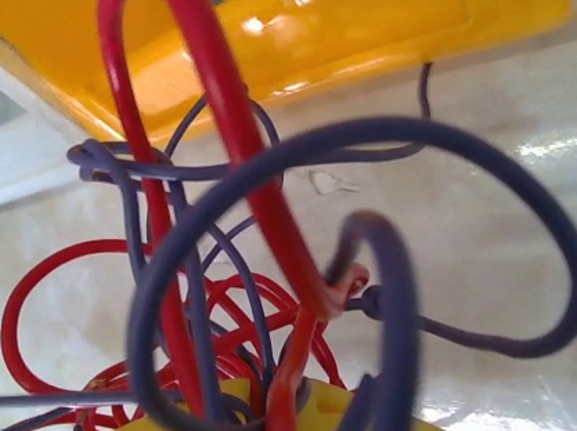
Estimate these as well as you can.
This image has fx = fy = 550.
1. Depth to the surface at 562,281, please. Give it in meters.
0.126
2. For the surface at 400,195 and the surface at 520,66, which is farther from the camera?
surface at 400,195
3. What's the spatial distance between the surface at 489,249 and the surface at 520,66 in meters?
0.043
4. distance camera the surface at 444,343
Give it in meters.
0.144
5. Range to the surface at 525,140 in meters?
0.126
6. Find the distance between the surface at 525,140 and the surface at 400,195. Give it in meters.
0.033
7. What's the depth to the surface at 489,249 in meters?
0.134
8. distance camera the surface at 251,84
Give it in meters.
0.126
